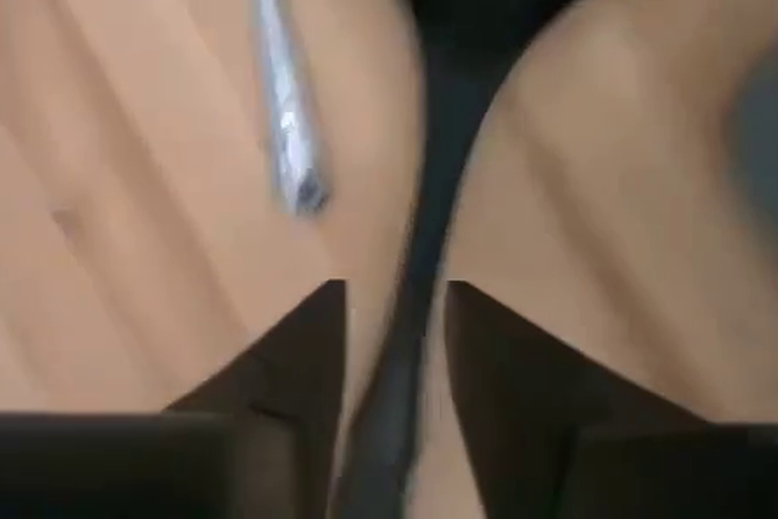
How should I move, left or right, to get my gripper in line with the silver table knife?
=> Left.
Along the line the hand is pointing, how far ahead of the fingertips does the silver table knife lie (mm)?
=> About 126 mm.
